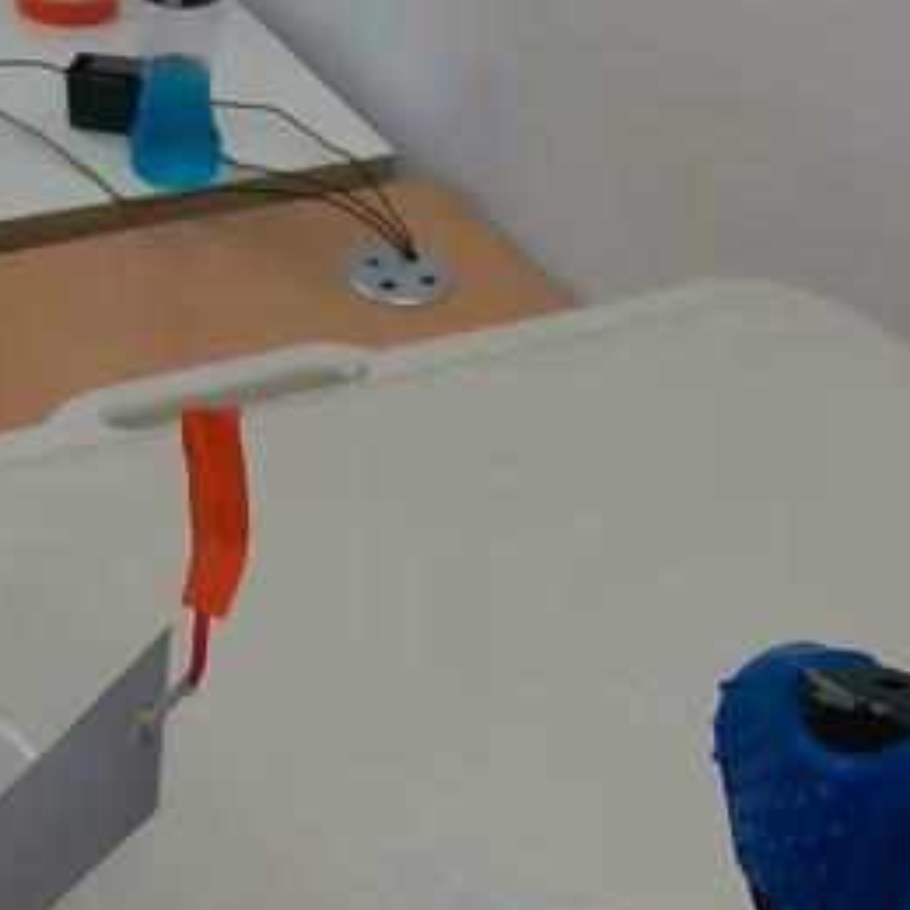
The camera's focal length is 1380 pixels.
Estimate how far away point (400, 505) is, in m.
0.463
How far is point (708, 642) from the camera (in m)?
0.432
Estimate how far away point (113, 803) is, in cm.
23.3
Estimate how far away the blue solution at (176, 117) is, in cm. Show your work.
Physical size ~ 8.7 cm
Endpoints: (176, 57), (176, 187)
Size in pixels = 187 - 57 = 130 px
Distance from the camera = focal length * physical size / size in pixels = 1380 * 8.7 / 130 = 92.4 cm
